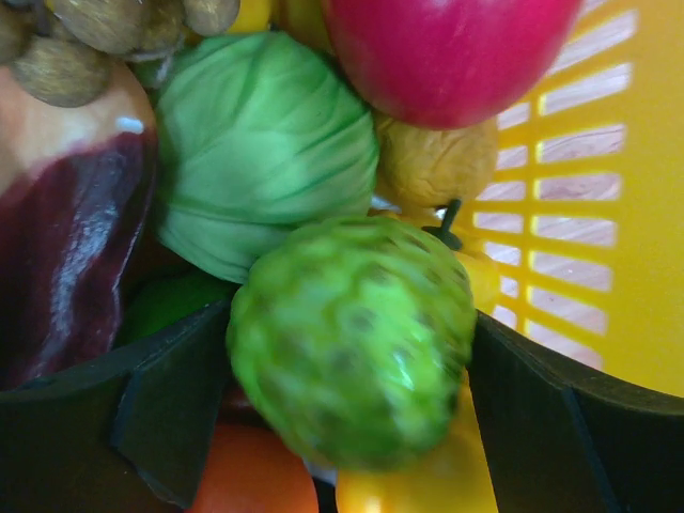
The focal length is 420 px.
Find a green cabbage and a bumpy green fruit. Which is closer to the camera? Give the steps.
Green cabbage: pixel (262, 150), depth ≈ 13.0 cm
Bumpy green fruit: pixel (353, 342), depth ≈ 9.8 cm
Compare the depths: 9.8 < 13.0
Answer: bumpy green fruit
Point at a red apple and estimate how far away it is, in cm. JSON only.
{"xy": [449, 44], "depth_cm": 10.9}
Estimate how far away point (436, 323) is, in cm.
10.4
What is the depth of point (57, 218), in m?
0.115
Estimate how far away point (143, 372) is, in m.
0.084
